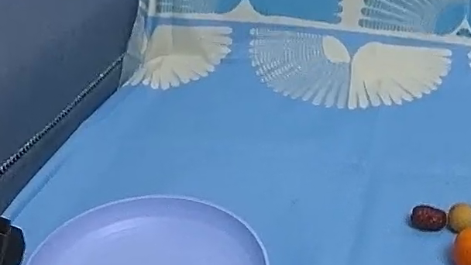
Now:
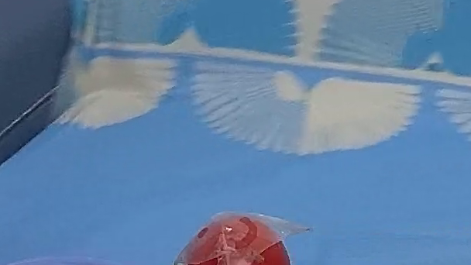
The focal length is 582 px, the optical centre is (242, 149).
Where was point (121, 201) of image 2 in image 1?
[194, 151]
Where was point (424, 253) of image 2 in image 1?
[457, 191]
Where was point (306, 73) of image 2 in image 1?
[350, 39]
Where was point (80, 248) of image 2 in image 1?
[163, 191]
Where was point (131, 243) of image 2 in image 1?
[207, 186]
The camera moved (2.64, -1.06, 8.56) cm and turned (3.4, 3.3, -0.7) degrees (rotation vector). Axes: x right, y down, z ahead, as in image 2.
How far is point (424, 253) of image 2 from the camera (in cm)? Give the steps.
Match in image 1: (457, 191)
Lens distortion: too large to triangulate
Depth ≈ 45.3 cm
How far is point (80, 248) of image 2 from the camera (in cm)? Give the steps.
Match in image 1: (163, 191)
Lens distortion: too large to triangulate
Depth ≈ 48.1 cm
